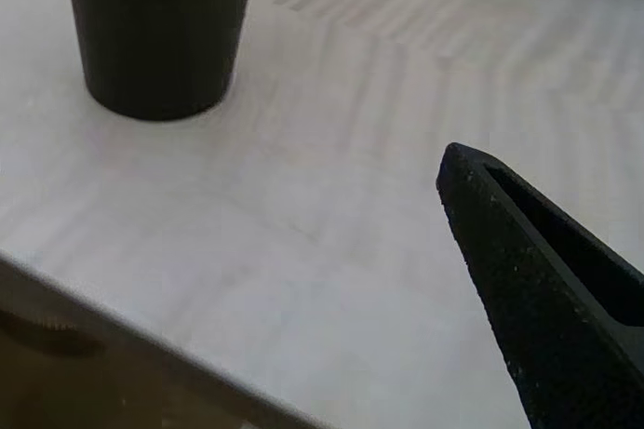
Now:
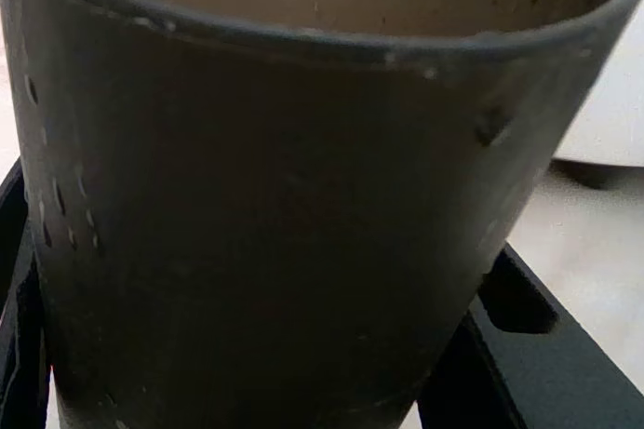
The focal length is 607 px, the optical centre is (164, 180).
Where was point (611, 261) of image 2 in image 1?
out of view
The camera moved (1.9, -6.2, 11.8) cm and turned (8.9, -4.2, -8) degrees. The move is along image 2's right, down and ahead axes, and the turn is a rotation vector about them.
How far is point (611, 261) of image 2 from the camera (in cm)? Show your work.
Match in image 1: out of view, so can't triangulate
Estimated depth ≈ 20.9 cm
